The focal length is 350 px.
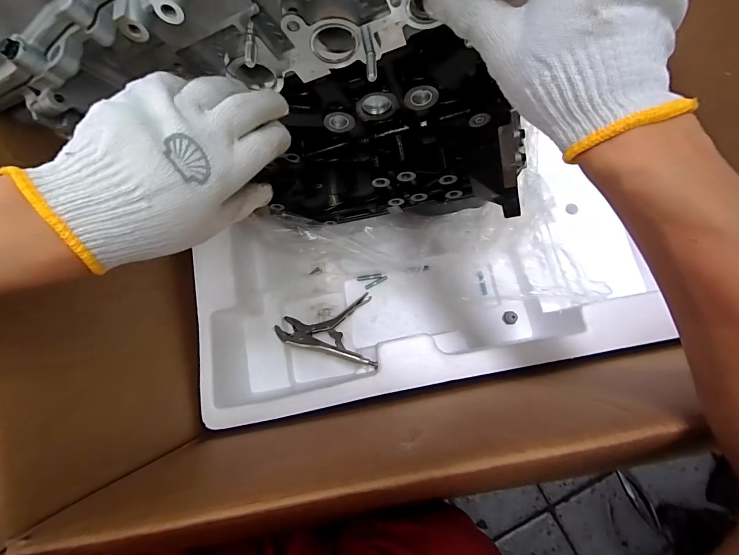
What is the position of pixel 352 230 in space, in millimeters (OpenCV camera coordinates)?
(-28, -81, 595)

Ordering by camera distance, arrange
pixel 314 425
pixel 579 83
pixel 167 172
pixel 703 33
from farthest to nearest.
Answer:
pixel 703 33 → pixel 314 425 → pixel 167 172 → pixel 579 83

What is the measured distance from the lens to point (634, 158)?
187mm

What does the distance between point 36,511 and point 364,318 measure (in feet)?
1.51

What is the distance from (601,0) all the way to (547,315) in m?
0.46

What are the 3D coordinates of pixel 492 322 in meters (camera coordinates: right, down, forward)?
(0.224, 0.081, 0.637)

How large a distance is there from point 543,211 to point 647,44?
442 mm

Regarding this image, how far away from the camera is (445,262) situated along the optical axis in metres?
0.64

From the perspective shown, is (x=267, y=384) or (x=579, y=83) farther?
(x=267, y=384)

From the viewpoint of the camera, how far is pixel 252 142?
26.0 cm

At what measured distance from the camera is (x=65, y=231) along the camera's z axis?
0.20 m

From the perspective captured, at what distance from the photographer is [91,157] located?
21.1 cm

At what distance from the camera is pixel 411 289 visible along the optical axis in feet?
2.11

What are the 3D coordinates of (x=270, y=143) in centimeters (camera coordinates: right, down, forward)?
(-7.6, -10.4, 27.1)

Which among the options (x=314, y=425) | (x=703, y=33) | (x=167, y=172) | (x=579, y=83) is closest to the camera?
(x=579, y=83)

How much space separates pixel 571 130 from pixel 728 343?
5.49 inches

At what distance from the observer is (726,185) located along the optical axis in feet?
0.59

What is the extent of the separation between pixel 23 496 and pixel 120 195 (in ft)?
0.74

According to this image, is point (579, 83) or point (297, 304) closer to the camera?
point (579, 83)

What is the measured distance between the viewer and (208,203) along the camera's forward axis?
24.2cm

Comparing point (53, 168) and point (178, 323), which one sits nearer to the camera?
point (53, 168)

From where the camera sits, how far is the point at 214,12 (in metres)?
0.26

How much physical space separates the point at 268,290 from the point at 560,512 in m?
0.66
